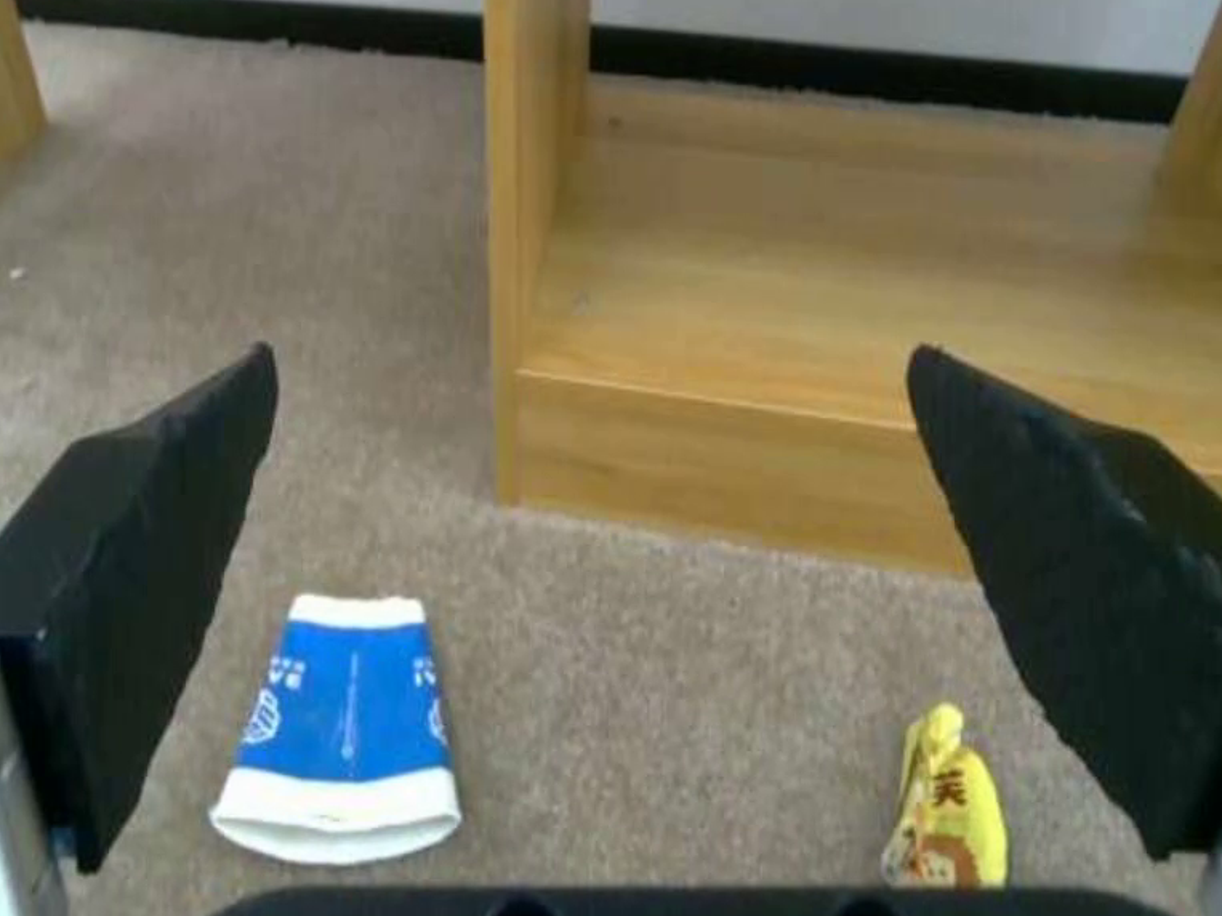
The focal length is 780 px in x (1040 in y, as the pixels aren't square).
Side to side, the width of the blue-white carton at [340, 731] is about 10.9 cm.
Seen from the camera, the yellow wrapper at [948, 803] lies at a depth of 39.6 cm.
The blue-white carton at [340, 731] lies at roughly 42.1 cm from the camera.
